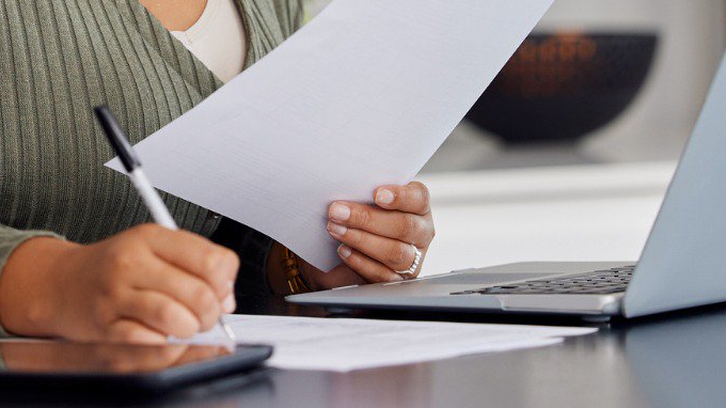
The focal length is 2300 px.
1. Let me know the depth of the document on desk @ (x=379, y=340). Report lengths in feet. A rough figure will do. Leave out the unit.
4
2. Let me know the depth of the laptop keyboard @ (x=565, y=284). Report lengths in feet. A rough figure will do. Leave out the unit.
4
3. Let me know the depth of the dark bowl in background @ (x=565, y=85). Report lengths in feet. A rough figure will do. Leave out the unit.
9
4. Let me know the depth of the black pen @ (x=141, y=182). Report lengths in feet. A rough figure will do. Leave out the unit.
4
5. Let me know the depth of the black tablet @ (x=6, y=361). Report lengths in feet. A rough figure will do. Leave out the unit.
3
